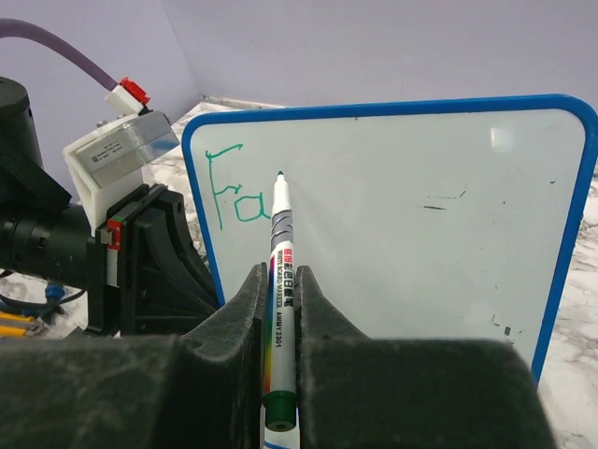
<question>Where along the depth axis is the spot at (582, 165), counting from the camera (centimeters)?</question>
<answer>The spot at (582, 165) is at a depth of 16.0 centimeters.</answer>
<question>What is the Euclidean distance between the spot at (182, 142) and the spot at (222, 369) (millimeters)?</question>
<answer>The spot at (182, 142) and the spot at (222, 369) sit about 187 millimeters from each other.</answer>
